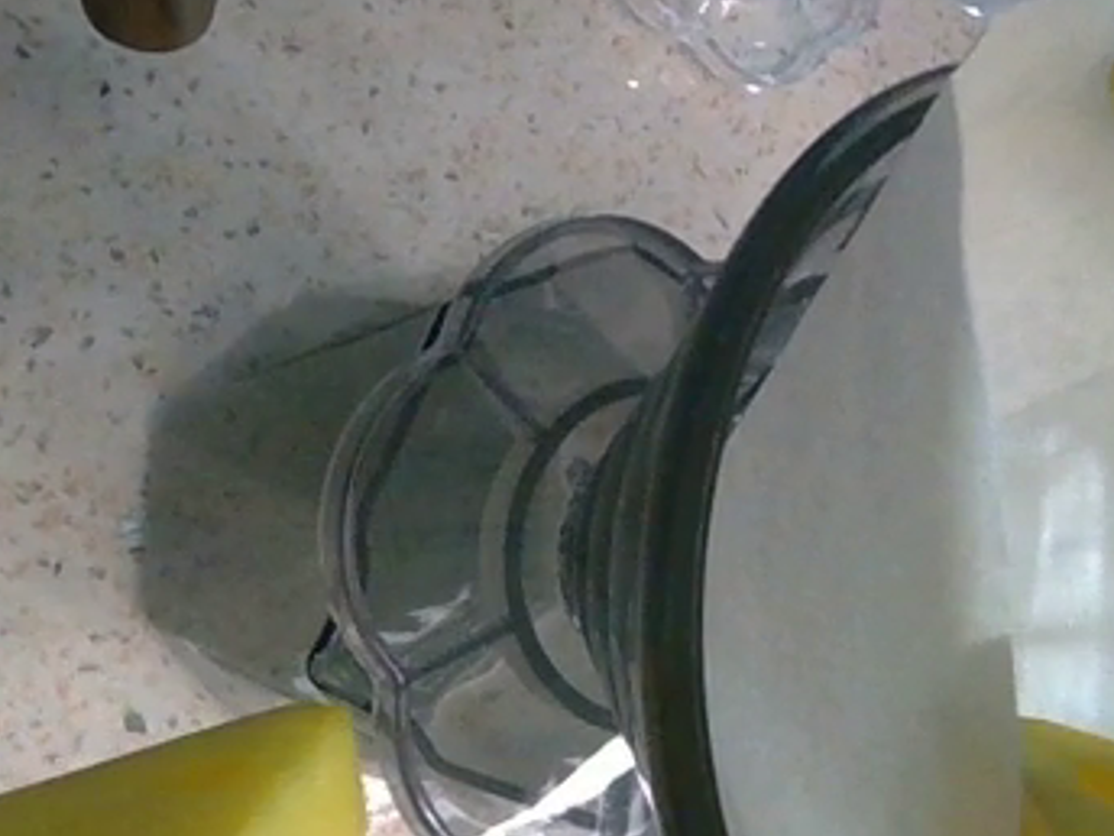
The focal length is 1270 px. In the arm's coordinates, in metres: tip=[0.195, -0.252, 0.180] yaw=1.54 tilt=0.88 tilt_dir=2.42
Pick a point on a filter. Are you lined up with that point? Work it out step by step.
Filter: at (882, 513)
Going straight down, the gripper lands at: (654, 779)
Gap right in the picture ≈ 0.009 m
Gap up in the picture ≈ 0.019 m
Picture right, in the arm's axes = (cos(yaw), sin(yaw)) = (cos(1.54), sin(1.54)) = (0.031, 1.000)
Picture up, in the arm's axes = (-sin(yaw), cos(yaw)) = (-1.000, 0.031)
Move = gap right * picture right + gap up * picture up = 0.009 * (0.031, 1.000) + 0.019 * (-1.000, 0.031) = (-0.019, 0.010) m
New position = tip + move = (0.195, -0.252) + (-0.019, 0.010) = (0.176, -0.242) m
Distance to move = sqrt((-0.019)^2 + 0.010^2) = 0.021 m
Lined up (within 0.02 m)? 0.021 >= 0.02, so no
